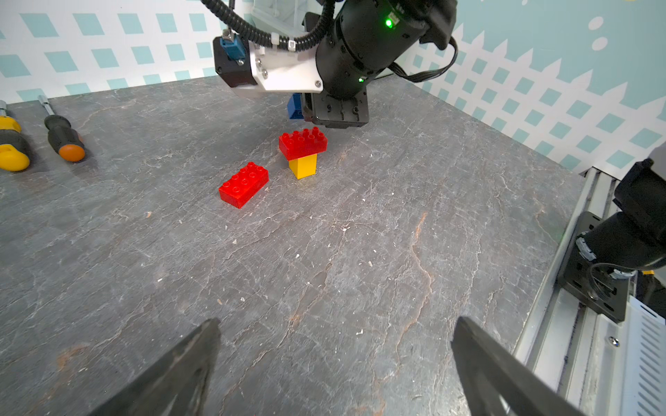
**Need to know: does aligning with the yellow square plastic brick require a leftward move of the jaws?**
yes

**What planar nudge makes the fingers point straight at the top red bar near (304, 143)? Answer in inches. Number only. Count right and down as positive.**
-1.7, -0.4

**Along the gripper's pointing direction, how far is the fingertip plane from the yellow square plastic brick? Answer in inches. Number only.**
10.7

